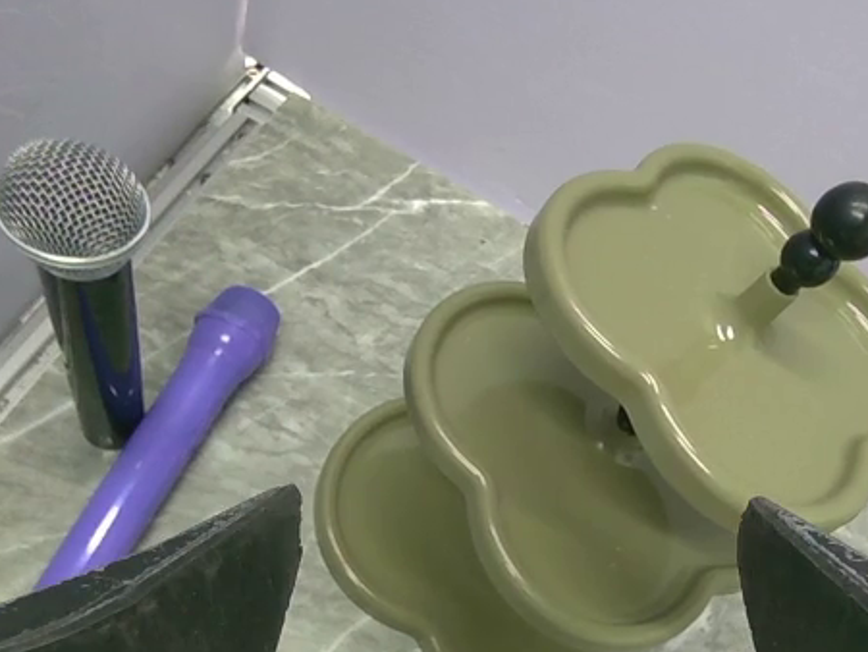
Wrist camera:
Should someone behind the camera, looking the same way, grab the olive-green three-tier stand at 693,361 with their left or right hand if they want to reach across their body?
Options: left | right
left

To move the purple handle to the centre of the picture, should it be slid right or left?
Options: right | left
right

